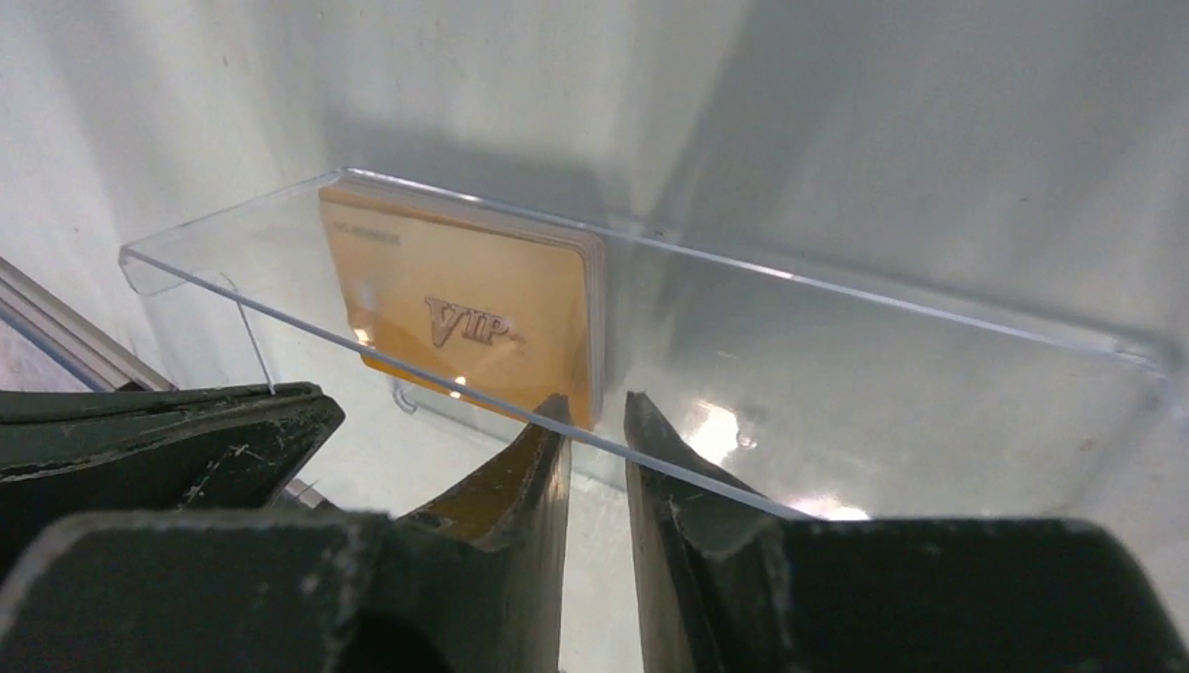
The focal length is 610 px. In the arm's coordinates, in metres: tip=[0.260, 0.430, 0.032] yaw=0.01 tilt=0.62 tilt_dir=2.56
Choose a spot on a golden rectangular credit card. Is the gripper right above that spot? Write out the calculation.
Golden rectangular credit card: at (464, 286)
Spot straight below the gripper: (628, 376)
Gap right in the image ~ -0.040 m
Gap up in the image ~ 0.023 m
Image right, in the arm's axes = (cos(yaw), sin(yaw)) = (cos(0.01), sin(0.01)) = (1.000, 0.010)
Image up, in the arm's axes = (-sin(yaw), cos(yaw)) = (-0.010, 1.000)
Move = gap right * image right + gap up * image up = -0.040 * (1.000, 0.010) + 0.023 * (-0.010, 1.000) = (-0.040, 0.023) m
New position = tip + move = (0.260, 0.430) + (-0.040, 0.023) = (0.220, 0.453) m
Distance to move = sqrt((-0.040)**2 + 0.023**2) = 0.046 m
Lined up (within 0.02 m)? 0.046 >= 0.02, so no
